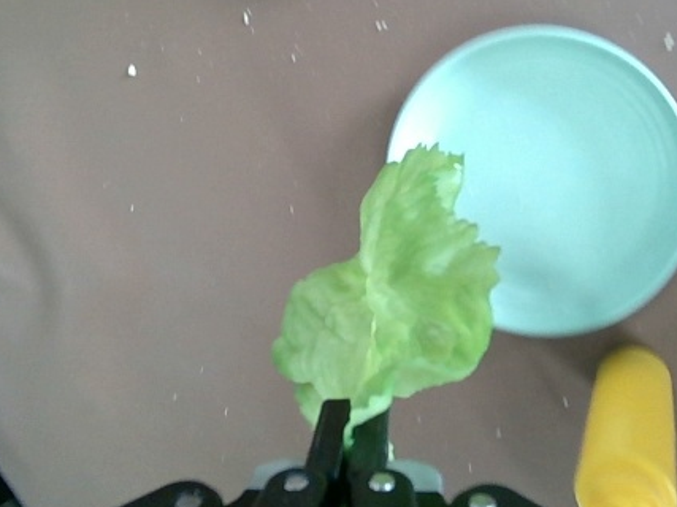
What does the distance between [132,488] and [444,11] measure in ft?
1.915

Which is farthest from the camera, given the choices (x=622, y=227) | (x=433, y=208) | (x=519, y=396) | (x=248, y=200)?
(x=248, y=200)

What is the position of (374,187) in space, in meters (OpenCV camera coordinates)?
(0.011, -0.019, 0.173)

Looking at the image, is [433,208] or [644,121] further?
[644,121]

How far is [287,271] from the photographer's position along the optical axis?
52.1 centimetres

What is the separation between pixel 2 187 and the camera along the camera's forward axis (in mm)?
656

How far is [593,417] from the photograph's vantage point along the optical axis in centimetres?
34.0

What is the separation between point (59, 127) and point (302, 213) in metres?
0.267

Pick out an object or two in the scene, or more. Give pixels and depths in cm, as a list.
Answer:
- mint-green plate [568, 181]: 38.8 cm
- green lettuce leaf [390, 298]: 15.8 cm
- yellow bottle [628, 442]: 29.7 cm

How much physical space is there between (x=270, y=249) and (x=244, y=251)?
0.086ft

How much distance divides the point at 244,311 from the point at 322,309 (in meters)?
0.396

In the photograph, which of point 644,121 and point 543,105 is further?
point 543,105

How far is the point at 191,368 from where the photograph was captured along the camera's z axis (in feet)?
1.981

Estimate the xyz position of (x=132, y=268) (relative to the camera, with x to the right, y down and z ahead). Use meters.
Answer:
(-0.194, 0.013, 0.603)

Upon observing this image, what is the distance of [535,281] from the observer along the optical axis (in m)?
0.413

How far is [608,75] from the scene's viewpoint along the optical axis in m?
0.349

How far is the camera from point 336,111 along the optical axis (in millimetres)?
458

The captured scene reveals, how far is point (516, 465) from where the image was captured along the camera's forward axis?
1.541 feet
